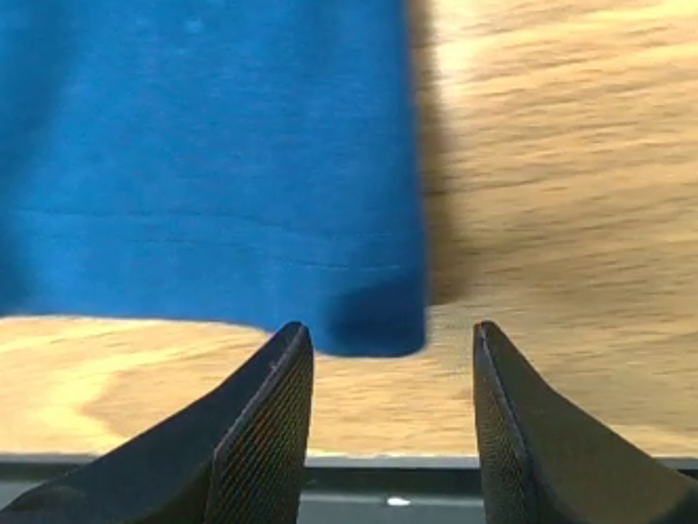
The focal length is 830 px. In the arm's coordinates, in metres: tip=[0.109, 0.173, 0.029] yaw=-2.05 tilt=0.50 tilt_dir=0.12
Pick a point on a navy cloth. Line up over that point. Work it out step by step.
Navy cloth: pixel (76, 32)
Spot straight below the gripper: (412, 305)
Offset right in the image ≈ -0.067 m
Offset up in the image ≈ 0.049 m
Image right, in the arm's axes = (cos(yaw), sin(yaw)) = (cos(-2.05), sin(-2.05)) = (-0.461, -0.887)
Image up, in the arm's axes = (-sin(yaw), cos(yaw)) = (0.887, -0.461)
Move = offset right × image right + offset up × image up = -0.067 × (-0.461, -0.887) + 0.049 × (0.887, -0.461) = (0.074, 0.037) m
New position = tip + move = (0.109, 0.173) + (0.074, 0.037) = (0.183, 0.210) m
Distance to move = √(0.074² + 0.037²) = 0.083 m
Lined up already (within 0.02 m)? 0.083 ≥ 0.02, so no
